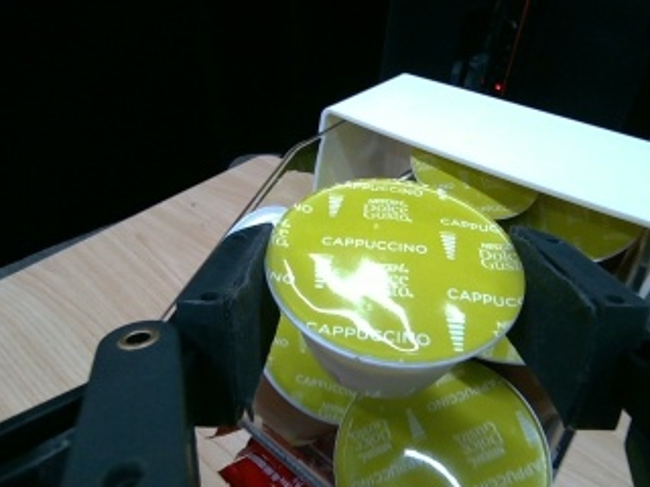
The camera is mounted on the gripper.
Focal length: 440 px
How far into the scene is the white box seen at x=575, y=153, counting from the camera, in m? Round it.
0.16
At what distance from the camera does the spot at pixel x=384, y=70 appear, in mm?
1222
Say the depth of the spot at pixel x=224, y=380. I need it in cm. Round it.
7
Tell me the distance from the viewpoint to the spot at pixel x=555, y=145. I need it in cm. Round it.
17
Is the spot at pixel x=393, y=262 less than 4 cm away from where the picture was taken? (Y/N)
N.
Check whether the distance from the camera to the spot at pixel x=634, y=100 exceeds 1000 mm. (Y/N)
Y.
